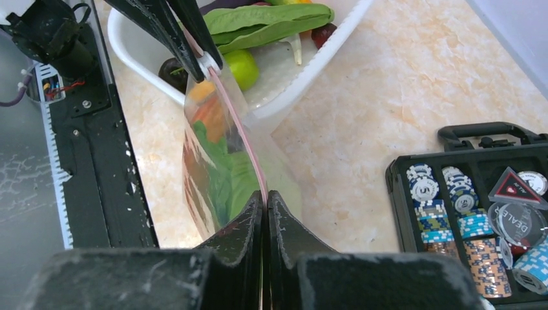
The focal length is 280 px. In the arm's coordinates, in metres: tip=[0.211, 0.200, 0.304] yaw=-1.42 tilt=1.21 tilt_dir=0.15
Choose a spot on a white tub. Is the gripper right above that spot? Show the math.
White tub: at (284, 93)
Where the gripper would land: (268, 235)
Gap right in the image ≈ 0.019 m
Gap up in the image ≈ 0.151 m
Image right, in the arm's axes = (cos(yaw), sin(yaw)) = (cos(-1.42), sin(-1.42)) = (0.150, -0.989)
Image up, in the arm's axes = (-sin(yaw), cos(yaw)) = (0.989, 0.150)
Move = gap right × image right + gap up × image up = 0.019 × (0.150, -0.989) + 0.151 × (0.989, 0.150) = (0.152, 0.004) m
New position = tip + move = (0.211, 0.200) + (0.152, 0.004) = (0.363, 0.204) m
Length of the move = √(0.152² + 0.004²) = 0.152 m
Lined up (within 0.02 m)? 0.152 ≥ 0.02, so no
